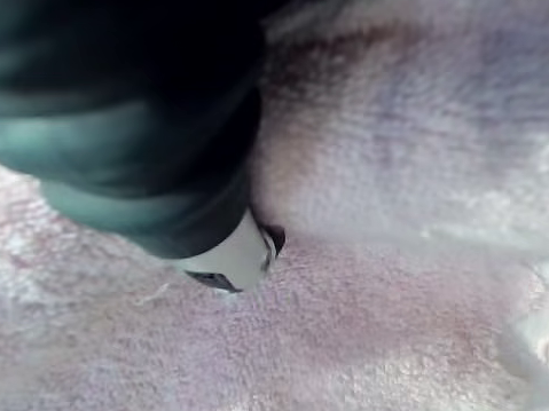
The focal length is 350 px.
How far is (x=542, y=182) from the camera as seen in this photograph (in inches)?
4.00

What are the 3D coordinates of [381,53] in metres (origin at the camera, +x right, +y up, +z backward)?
(0.029, 0.042, -0.095)

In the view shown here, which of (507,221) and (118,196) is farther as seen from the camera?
(507,221)

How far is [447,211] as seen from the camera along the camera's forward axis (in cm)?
11.3

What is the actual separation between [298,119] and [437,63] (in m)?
0.040

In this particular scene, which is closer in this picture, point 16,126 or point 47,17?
point 47,17

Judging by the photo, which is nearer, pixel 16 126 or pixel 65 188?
pixel 16 126

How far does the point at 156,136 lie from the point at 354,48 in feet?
0.204

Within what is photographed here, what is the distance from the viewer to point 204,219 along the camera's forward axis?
0.091 meters

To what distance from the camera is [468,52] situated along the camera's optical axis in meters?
0.090

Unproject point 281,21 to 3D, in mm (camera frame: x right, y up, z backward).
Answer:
(2, 42, -80)

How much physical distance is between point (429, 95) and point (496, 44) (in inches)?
0.75

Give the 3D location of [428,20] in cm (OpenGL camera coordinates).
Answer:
(3.9, 4.7, -8.9)

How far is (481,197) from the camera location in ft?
0.354

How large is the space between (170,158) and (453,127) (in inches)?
3.05

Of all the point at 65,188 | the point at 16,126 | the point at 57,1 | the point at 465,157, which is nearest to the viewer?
the point at 57,1

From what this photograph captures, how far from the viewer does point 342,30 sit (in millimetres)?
93

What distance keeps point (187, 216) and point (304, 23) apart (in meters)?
0.056

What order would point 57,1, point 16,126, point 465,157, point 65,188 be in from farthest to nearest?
point 465,157
point 65,188
point 16,126
point 57,1

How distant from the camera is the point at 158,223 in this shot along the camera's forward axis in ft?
0.282

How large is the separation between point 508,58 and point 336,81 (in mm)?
44

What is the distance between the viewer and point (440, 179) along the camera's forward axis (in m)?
0.105

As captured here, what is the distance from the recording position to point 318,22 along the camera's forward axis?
88mm
